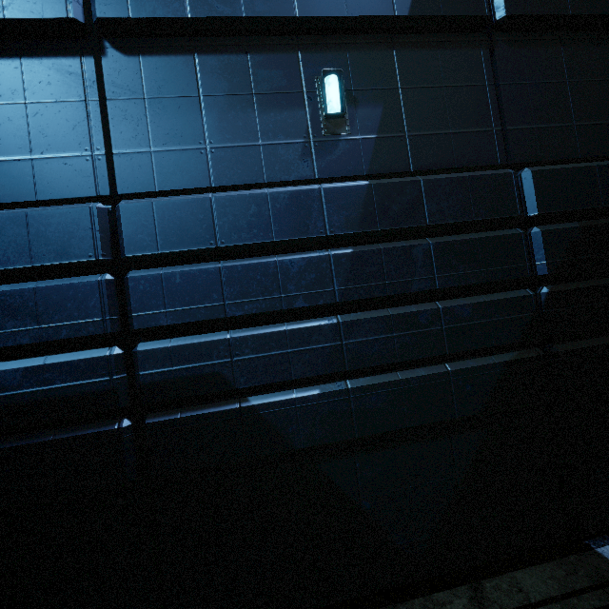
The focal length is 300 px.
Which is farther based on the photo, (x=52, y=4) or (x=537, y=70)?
(x=537, y=70)

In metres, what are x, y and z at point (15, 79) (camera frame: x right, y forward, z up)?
(-3.83, 4.04, 2.99)

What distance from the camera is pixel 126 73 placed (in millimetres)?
4227

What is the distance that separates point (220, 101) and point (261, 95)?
23.5 inches

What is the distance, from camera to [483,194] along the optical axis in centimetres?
460

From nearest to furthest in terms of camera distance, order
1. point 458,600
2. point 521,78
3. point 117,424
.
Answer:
point 117,424
point 458,600
point 521,78

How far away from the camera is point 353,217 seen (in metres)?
4.32

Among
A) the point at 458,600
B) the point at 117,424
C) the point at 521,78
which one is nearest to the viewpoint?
the point at 117,424

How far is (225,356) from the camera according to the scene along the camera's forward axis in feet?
13.1

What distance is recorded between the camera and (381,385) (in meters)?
4.25

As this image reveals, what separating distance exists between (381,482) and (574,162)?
6217 mm

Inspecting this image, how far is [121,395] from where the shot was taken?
12.6 ft

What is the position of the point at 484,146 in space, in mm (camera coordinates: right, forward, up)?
(2889, 4879, 2539)

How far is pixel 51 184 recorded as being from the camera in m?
4.04

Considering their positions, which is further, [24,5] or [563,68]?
[563,68]

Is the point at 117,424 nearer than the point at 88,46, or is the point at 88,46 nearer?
the point at 117,424

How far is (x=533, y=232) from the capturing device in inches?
187

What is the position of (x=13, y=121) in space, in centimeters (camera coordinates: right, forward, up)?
(-383, 402, 242)

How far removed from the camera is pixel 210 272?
4035 millimetres

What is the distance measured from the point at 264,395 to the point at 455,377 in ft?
9.01

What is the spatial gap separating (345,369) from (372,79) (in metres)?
4.42

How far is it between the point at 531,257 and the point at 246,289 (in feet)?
14.6

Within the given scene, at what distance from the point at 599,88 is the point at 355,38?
169 inches
